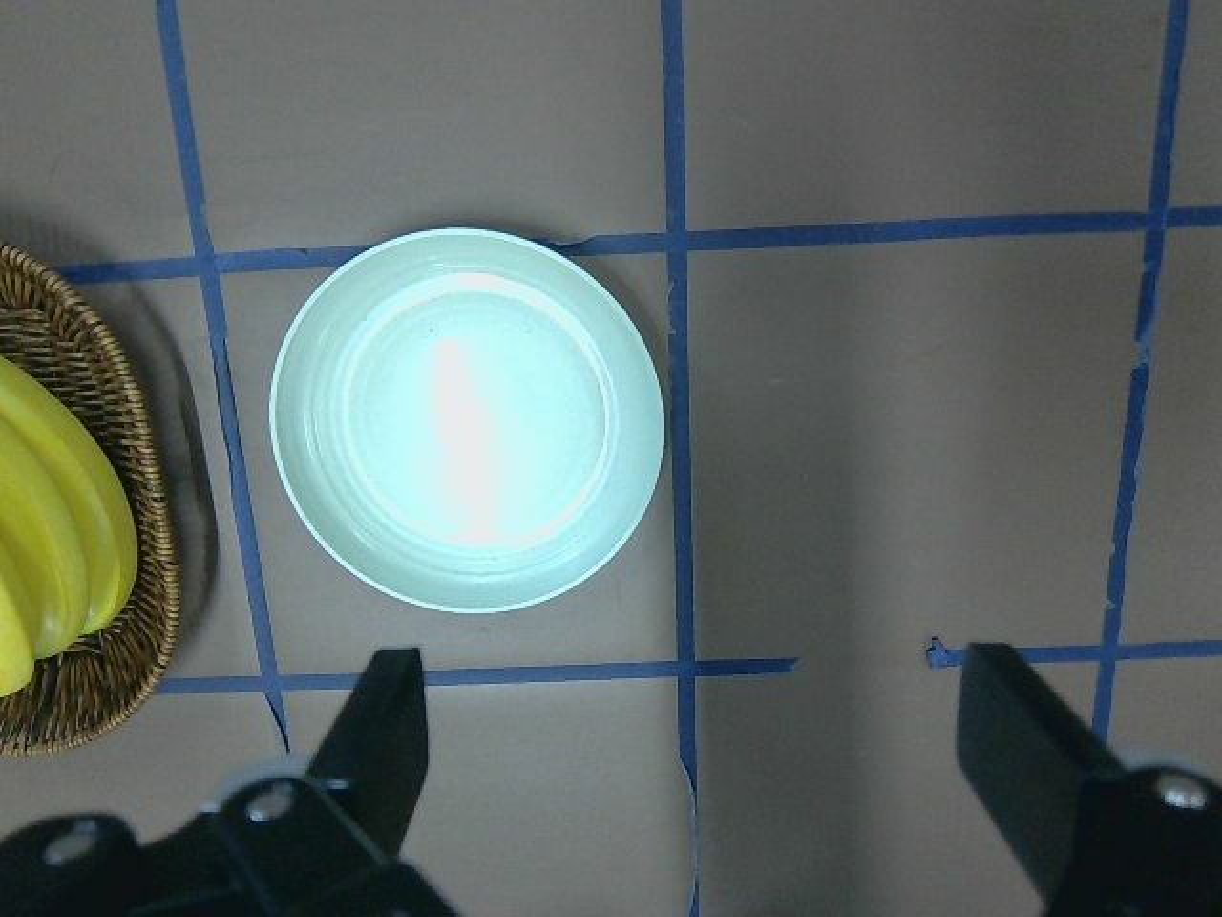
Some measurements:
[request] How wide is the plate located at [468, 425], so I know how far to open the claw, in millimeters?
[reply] 197
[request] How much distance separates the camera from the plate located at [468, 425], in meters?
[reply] 0.466
